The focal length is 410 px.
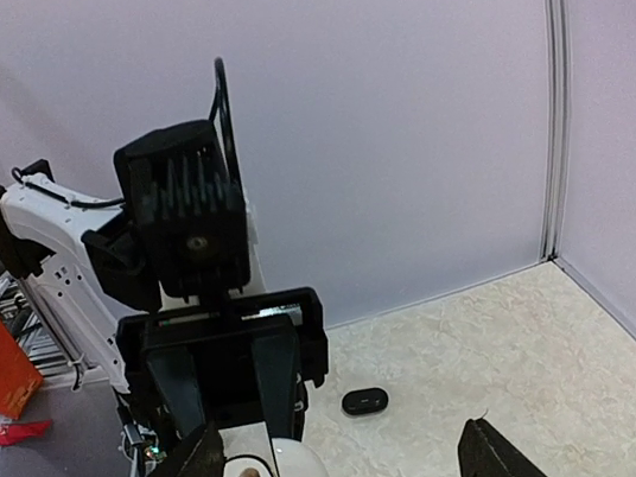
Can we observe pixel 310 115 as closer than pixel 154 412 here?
No

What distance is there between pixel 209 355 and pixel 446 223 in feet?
2.028

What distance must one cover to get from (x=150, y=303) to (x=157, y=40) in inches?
16.36

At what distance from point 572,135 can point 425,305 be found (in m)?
0.423

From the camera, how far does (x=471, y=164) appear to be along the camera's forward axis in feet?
2.190

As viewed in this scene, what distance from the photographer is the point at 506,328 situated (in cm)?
62.0

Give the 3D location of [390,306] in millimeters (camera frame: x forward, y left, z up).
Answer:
(782, -143, -135)

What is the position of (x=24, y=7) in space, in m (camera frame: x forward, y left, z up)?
(0.426, 0.444, 0.342)

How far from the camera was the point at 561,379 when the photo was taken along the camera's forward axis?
1.648 feet

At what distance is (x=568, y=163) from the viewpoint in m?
0.660

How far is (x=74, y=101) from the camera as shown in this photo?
0.512 meters

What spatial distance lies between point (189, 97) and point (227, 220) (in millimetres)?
491

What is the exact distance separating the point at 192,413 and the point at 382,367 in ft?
1.692

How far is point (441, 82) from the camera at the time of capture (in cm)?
59.2

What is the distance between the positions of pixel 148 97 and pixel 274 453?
55.0 cm

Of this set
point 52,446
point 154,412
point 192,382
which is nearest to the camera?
point 192,382

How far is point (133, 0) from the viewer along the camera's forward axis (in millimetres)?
463

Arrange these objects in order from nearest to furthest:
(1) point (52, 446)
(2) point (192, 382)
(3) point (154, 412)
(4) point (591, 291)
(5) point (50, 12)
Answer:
(2) point (192, 382) → (3) point (154, 412) → (5) point (50, 12) → (1) point (52, 446) → (4) point (591, 291)

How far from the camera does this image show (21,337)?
0.864 m

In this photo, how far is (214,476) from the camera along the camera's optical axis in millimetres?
86

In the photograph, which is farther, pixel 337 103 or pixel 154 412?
pixel 337 103

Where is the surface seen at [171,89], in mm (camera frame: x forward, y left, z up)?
(535, 214, 214)

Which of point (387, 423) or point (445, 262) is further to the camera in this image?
point (445, 262)
